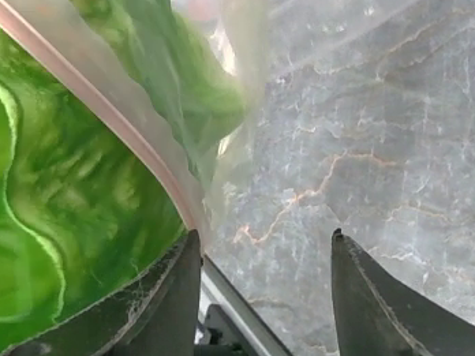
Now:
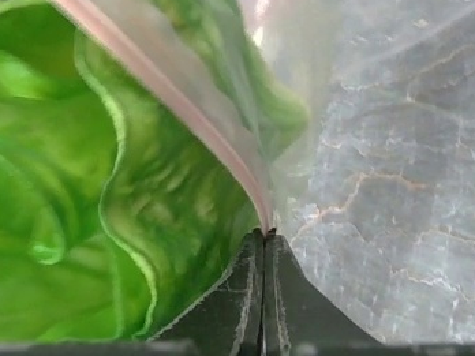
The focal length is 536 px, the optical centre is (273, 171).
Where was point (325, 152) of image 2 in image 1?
[301, 136]
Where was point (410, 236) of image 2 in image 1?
[382, 214]
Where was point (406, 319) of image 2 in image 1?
hidden
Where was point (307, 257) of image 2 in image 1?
[286, 241]
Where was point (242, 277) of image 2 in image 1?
on the gripper
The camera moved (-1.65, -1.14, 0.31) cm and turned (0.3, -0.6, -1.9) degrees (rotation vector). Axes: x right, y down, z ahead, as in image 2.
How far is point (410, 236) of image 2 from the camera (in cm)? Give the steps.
Match in image 1: (382, 214)
Lens distortion: small
With the camera's turn undone = (382, 214) rotated by (-0.3, 0.6, 1.9) degrees = (386, 221)
Disparity in x = 386 - 410 = -24 px
Pixels from centre = 386 - 273 = 113 px
Depth = (focal length * move right - pixels from centre * move ahead) / disparity = (536 * (-1.65) - 113 * 0.31) / (-24) = (-884.4 - 35.03) / (-24) = -919.43 / (-24) = 38.3 cm
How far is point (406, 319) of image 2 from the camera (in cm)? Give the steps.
Match in image 1: hidden, so can't triangulate
Depth ≈ 37.1 cm
